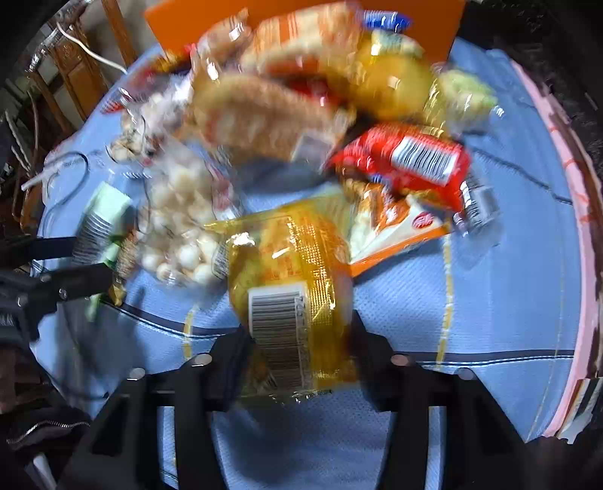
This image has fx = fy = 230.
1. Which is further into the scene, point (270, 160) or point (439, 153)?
point (270, 160)
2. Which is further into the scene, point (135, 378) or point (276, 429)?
point (276, 429)
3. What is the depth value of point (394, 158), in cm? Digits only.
10.6
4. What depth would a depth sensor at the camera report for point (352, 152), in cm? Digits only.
12.0
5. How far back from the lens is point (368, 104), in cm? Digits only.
10.7
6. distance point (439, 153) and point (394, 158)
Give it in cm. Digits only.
2.5
